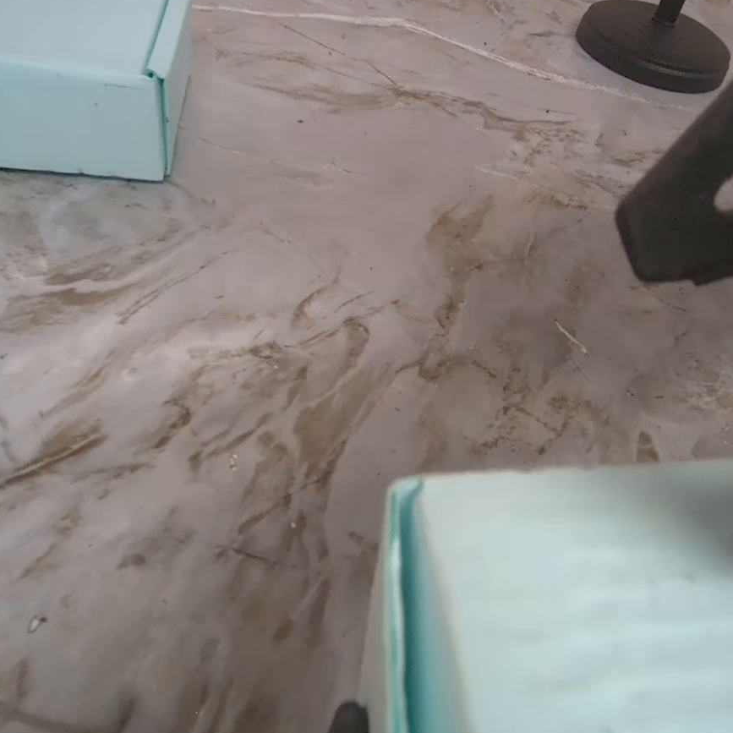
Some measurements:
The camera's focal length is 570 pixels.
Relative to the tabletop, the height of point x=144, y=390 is 0.0 cm.
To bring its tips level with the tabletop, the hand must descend 5.2 cm.
